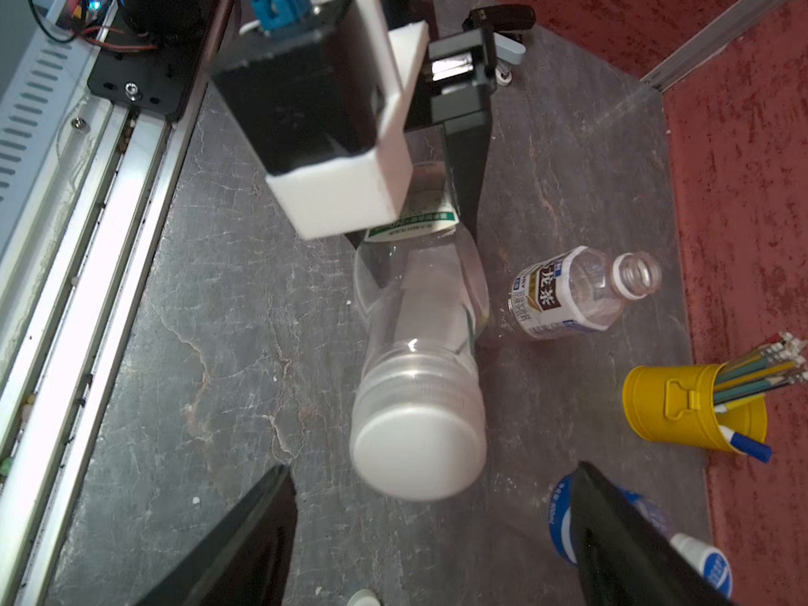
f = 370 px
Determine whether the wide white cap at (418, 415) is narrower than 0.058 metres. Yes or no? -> yes
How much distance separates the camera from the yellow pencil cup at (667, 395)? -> I'd estimate 43.2 centimetres.
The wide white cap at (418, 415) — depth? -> It's 9.7 centimetres away.
